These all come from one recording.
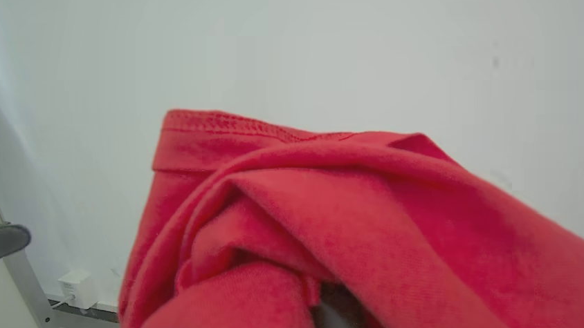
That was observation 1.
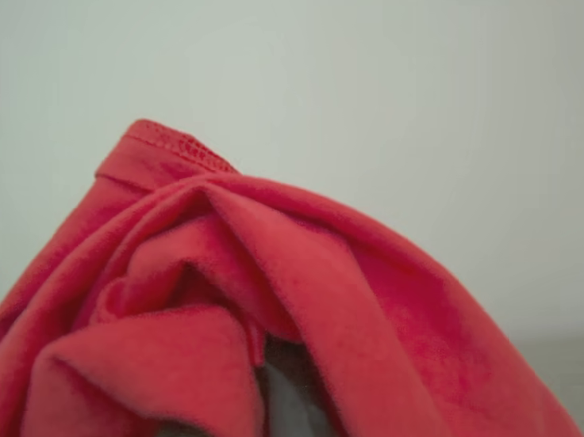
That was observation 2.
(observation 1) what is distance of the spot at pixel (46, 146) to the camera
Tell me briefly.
That's 83.2 cm.
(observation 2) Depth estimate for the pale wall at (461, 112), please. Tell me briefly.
I'd say 62.0 cm.
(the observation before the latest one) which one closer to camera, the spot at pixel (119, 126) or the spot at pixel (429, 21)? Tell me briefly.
Going with the spot at pixel (429, 21).
